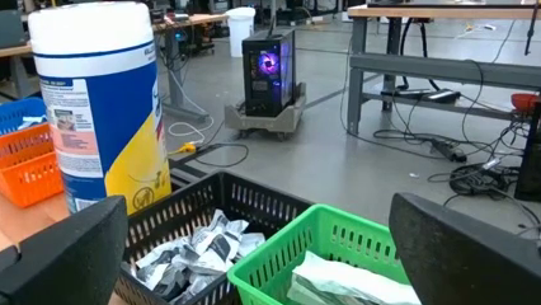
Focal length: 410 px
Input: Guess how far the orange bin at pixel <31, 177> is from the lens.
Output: ~44.5cm.
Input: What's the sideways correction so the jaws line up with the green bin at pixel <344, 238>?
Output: Right by 8.6cm.
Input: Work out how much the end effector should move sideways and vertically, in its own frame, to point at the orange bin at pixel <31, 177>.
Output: Left by 21.5cm, then down by 14.0cm.
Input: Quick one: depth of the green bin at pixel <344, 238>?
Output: ~31.5cm.
